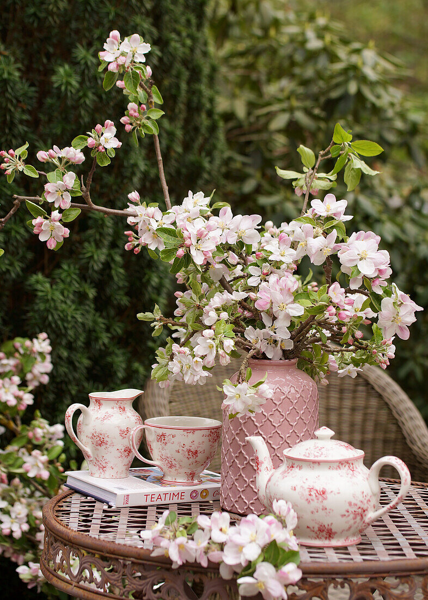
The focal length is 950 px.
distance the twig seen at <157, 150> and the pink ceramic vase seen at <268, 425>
1.6 feet.

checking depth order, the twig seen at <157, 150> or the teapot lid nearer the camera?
The teapot lid.

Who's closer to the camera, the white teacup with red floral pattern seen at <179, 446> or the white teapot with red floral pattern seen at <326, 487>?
The white teapot with red floral pattern.

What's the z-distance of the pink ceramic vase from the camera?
4.7 feet.

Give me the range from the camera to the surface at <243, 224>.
4.6 feet.

